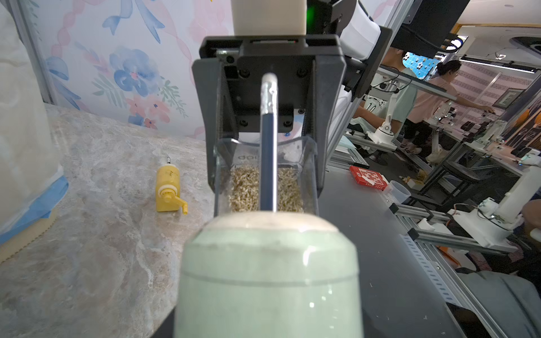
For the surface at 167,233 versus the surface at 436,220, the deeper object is the surface at 436,220.
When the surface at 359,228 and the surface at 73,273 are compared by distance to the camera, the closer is the surface at 73,273.
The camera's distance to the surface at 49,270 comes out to 288 mm.
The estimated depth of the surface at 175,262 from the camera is 350 mm.
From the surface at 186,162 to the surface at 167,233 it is 233 mm.
